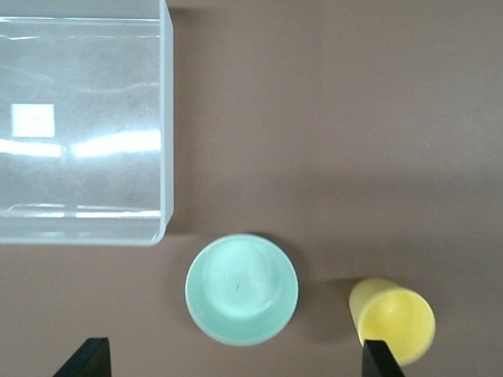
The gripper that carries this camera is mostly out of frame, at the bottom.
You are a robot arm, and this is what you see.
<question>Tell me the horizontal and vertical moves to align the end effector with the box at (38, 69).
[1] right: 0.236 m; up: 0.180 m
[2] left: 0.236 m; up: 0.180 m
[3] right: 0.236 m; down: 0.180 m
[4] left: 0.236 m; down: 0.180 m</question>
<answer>[2] left: 0.236 m; up: 0.180 m</answer>
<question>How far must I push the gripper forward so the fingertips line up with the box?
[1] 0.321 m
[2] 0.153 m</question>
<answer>[1] 0.321 m</answer>
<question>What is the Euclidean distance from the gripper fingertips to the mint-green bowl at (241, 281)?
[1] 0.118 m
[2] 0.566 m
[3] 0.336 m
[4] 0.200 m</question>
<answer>[3] 0.336 m</answer>
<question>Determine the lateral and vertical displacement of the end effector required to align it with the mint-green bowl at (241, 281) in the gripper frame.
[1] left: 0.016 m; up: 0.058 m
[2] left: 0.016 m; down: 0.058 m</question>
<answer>[2] left: 0.016 m; down: 0.058 m</answer>
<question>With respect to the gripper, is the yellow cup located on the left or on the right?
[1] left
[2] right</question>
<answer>[2] right</answer>
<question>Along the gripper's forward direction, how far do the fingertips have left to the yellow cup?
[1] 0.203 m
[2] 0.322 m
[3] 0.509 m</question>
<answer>[2] 0.322 m</answer>
